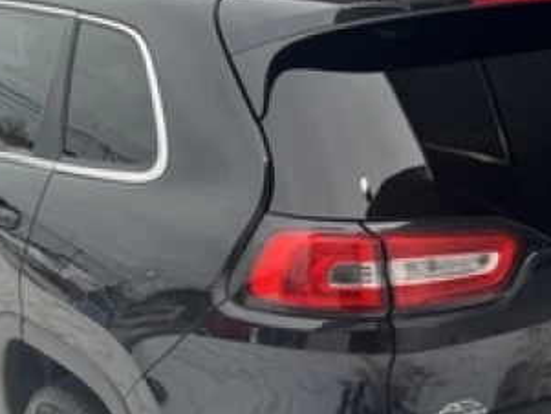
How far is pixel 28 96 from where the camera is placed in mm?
2621

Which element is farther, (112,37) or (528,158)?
(112,37)

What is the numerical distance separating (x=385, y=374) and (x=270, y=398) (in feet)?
0.76

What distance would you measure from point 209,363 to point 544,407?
700 millimetres

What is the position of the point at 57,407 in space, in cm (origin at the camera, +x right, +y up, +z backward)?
(-57, -52, -231)

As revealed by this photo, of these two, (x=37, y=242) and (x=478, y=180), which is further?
(x=37, y=242)

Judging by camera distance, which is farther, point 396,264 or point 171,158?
point 171,158

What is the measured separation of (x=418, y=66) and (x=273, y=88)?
311 mm

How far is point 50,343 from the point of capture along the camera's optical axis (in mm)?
2319

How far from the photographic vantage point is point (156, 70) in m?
2.10

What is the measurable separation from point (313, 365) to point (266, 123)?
493 millimetres

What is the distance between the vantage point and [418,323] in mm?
1680

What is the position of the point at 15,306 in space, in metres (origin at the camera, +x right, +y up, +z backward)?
(-0.72, -0.28, -2.49)

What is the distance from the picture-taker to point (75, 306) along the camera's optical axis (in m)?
2.18

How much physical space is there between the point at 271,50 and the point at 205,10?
28 cm

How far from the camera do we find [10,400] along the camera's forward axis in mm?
2716

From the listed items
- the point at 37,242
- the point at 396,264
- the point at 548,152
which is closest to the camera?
the point at 396,264

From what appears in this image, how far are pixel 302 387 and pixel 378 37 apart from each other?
73 centimetres

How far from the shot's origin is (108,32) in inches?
91.2

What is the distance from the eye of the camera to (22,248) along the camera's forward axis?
7.94 ft

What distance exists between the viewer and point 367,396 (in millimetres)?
1667

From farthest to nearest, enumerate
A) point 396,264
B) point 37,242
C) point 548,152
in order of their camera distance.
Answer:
point 37,242 → point 548,152 → point 396,264

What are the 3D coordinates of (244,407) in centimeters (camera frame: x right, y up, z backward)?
(-6, -40, -177)
